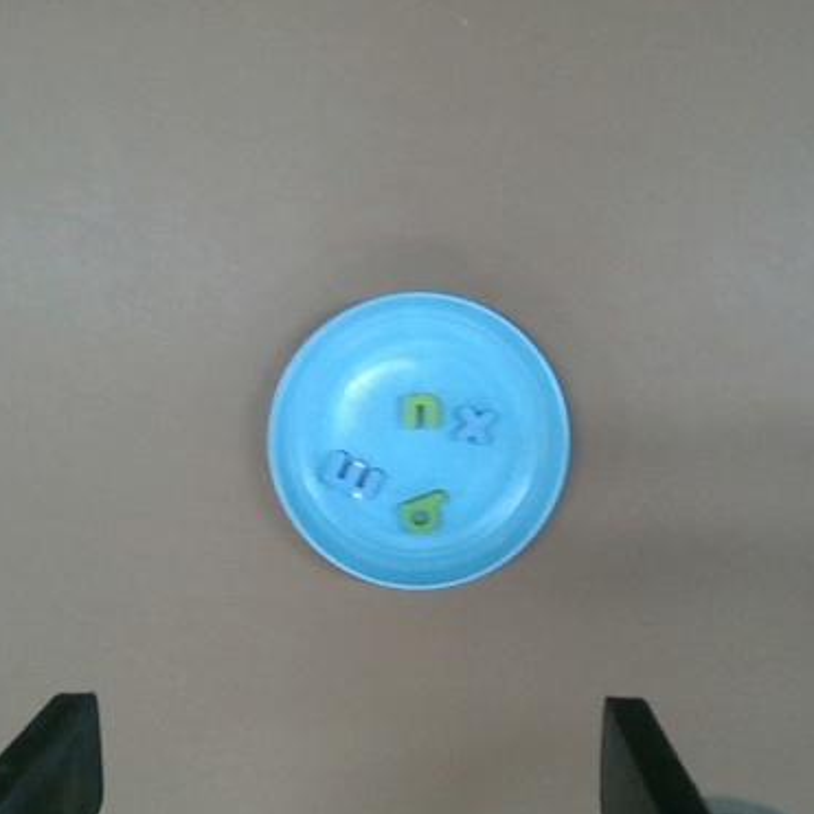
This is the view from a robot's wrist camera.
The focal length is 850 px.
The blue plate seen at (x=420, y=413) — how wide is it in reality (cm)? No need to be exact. 20 cm
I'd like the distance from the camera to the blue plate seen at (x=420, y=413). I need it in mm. 586 mm
